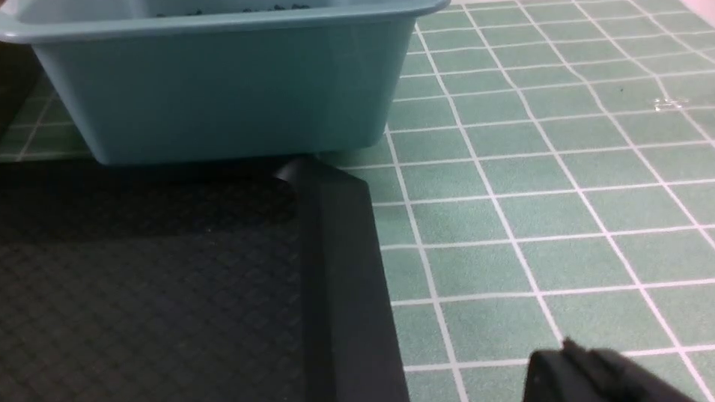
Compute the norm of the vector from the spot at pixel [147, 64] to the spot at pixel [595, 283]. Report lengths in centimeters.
23.9cm.
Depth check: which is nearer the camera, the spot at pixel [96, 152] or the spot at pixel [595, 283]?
The spot at pixel [595, 283].
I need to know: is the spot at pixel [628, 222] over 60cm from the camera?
Nope.
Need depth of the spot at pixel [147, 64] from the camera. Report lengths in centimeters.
33.2cm.
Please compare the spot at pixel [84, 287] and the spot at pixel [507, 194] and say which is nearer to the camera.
The spot at pixel [84, 287].
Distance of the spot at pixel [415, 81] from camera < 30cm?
Nope.
